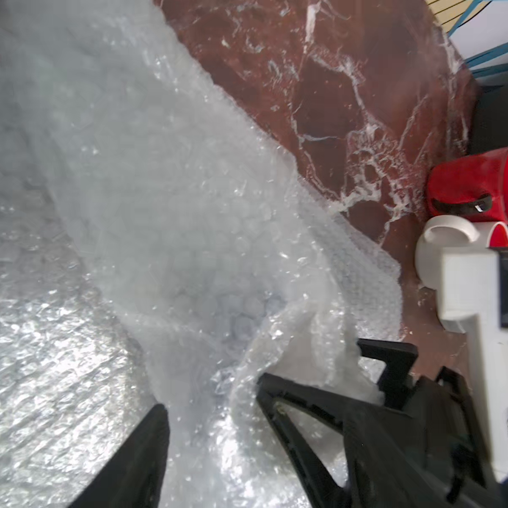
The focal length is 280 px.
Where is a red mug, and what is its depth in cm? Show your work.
Position in the image: (475, 186)
Edges: (473, 221), (478, 154)
Size in the image = √((478 − 473)² + (221 − 154)²) = 67 px
Physical size ≈ 8.1 cm
Depth = focal length × physical size ÷ size in the image = 280 × 8.1 ÷ 67 = 33.9 cm
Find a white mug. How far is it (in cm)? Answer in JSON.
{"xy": [449, 230], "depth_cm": 34.2}
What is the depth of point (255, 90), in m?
0.237
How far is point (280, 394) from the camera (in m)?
0.147
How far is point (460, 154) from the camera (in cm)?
45.0
